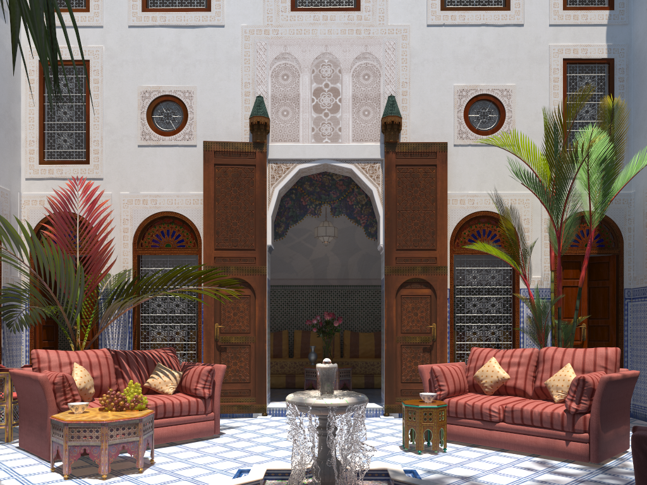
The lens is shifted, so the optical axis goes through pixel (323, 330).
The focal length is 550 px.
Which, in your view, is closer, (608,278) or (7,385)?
(7,385)

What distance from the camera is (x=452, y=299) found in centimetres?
512

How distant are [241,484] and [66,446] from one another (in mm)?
1017

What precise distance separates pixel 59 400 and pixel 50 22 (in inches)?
107

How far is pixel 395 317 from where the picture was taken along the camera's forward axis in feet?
16.6

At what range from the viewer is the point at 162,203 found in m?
5.13

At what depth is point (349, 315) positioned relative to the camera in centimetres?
743

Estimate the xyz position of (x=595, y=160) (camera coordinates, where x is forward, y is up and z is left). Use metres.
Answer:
(4.26, 1.31, -2.09)

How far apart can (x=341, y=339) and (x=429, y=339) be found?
8.14ft

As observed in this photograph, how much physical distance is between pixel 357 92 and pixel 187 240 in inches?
82.2

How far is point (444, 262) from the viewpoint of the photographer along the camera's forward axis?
505 cm

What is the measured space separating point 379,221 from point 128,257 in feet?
7.74

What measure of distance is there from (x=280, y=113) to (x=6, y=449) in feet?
11.8

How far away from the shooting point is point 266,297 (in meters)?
5.07

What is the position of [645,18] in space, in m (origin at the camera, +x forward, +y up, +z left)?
(4.90, 2.76, -2.85)

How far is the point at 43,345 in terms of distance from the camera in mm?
5266

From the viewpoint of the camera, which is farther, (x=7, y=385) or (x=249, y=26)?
(x=249, y=26)

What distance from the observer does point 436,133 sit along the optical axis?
513 cm

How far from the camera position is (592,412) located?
328cm

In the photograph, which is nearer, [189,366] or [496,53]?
[189,366]

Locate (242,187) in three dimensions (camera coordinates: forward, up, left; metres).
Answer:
(5.05, 1.30, 0.74)
